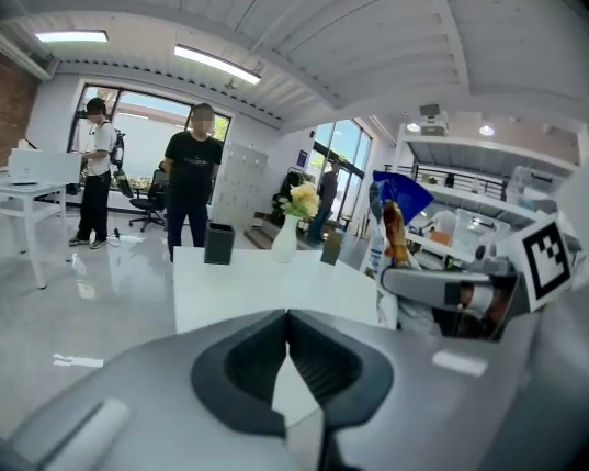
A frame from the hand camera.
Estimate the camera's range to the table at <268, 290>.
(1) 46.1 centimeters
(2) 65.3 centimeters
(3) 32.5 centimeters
(1) 46.1 centimeters
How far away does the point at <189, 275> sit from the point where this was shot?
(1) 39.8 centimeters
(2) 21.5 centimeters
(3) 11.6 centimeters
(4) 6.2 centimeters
(1) 39.8 centimeters
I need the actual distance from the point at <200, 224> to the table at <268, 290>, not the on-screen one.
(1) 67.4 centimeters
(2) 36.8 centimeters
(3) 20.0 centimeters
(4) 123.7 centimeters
(4) 123.7 centimeters
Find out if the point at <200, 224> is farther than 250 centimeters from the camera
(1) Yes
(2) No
(2) No
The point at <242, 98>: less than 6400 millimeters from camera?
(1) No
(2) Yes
(2) Yes
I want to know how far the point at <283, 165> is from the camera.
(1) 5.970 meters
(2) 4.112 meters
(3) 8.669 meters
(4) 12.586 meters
(2) 4.112 meters
